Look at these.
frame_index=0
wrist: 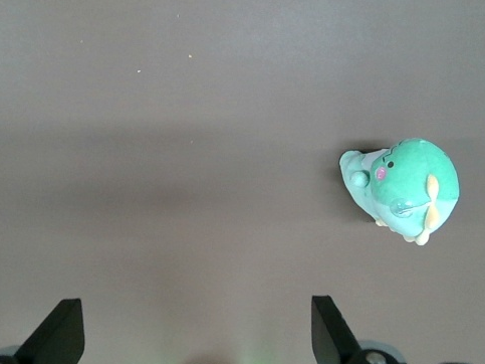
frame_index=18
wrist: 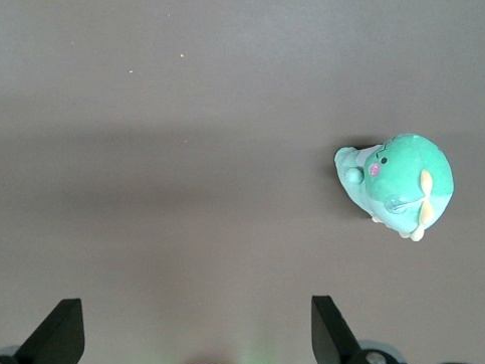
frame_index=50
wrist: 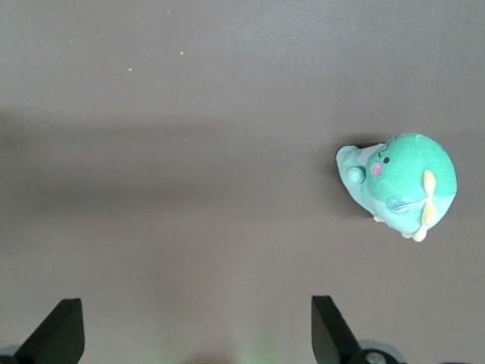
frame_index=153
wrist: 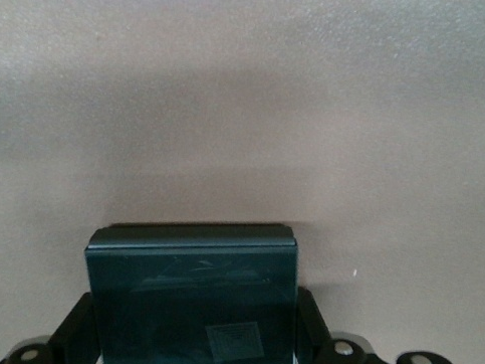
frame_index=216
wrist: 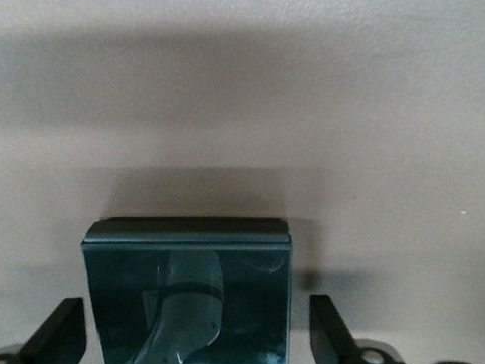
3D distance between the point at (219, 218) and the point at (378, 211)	6 centimetres
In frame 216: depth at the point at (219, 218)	14 centimetres
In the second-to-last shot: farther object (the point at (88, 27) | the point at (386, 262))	The point at (386, 262)
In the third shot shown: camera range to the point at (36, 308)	70 centimetres
